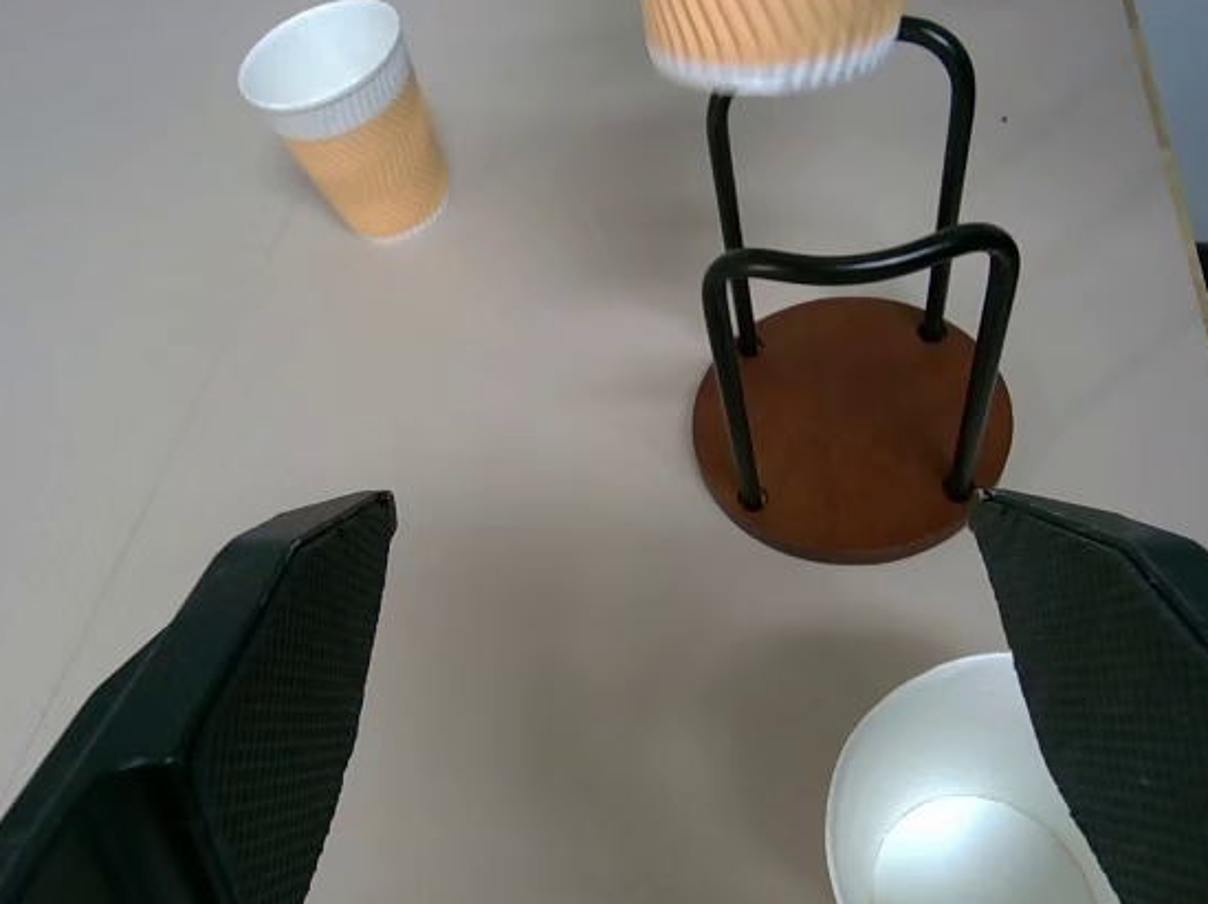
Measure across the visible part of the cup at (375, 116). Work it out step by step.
Physical span ≈ 6.1 cm
Endpoints: (286, 146), (424, 100)
Span in pixels = √((424 − 286)² + (146 − 100)²) = 145 px
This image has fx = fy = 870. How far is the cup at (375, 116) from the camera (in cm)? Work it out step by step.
Distance = focal length × physical span / span in pixels = 870 × 6.1 / 145 = 36.6 cm
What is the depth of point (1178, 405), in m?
0.274
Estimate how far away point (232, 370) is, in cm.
38.6
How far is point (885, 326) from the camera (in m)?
0.307
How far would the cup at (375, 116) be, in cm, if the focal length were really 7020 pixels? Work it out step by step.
Distance = focal length × physical span / span in pixels = 7020 × 6.1 / 145 = 295.3 cm
